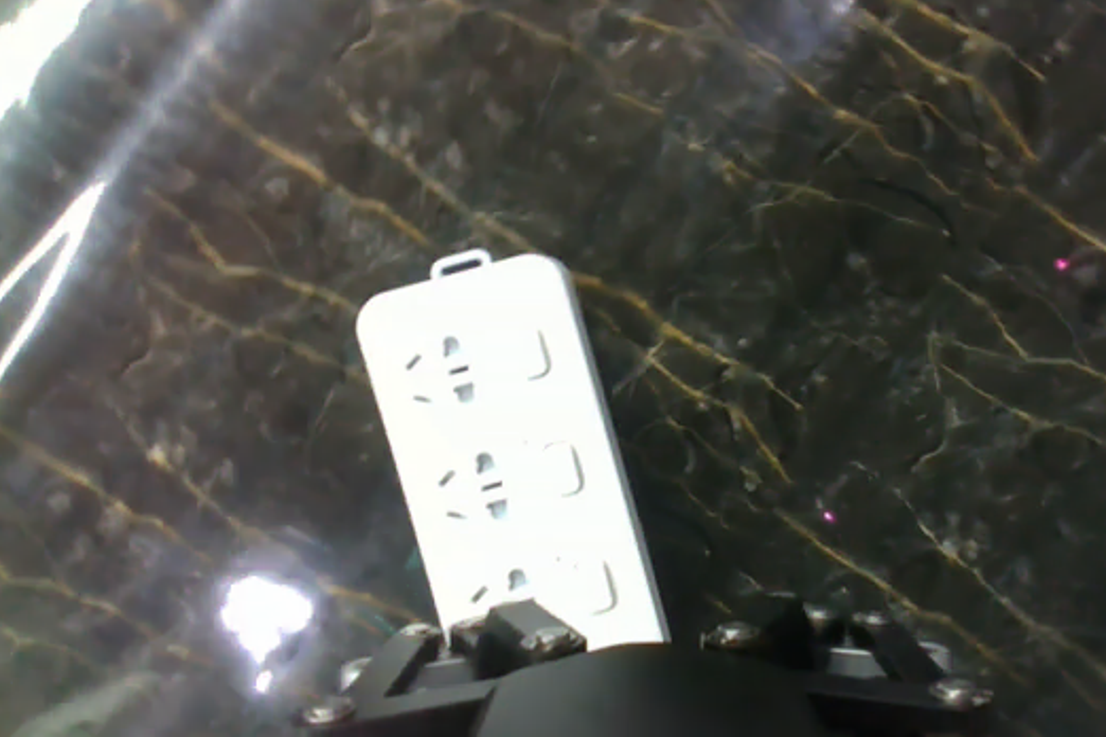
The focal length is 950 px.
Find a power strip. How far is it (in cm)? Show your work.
Position in the image: (473, 342)
Edge pixels: (405, 491), (611, 433)
Span in pixels = sqrt((611 - 405)^2 + (491 - 433)^2) = 214 px
True span: about 7.4 cm
Depth = focal length * true span / span in pixels = 950 * 7.4 / 214 = 32.9 cm
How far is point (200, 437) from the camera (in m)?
0.362
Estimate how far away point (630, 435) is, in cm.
35.7
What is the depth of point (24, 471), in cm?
36.4
